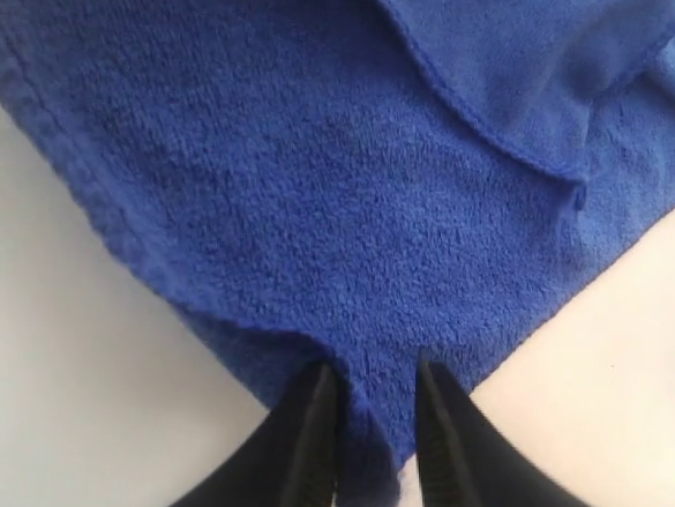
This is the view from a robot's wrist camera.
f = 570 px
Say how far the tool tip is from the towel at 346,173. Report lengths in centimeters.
Around 6 centimeters to the towel at 346,173.
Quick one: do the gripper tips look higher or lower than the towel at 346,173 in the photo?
In the photo, the gripper tips appear lower than the towel at 346,173.
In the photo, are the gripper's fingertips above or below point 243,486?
The gripper's fingertips appear above point 243,486 in the photo.
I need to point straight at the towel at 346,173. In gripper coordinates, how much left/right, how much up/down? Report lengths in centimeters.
It's 1 centimeter left and 4 centimeters up.
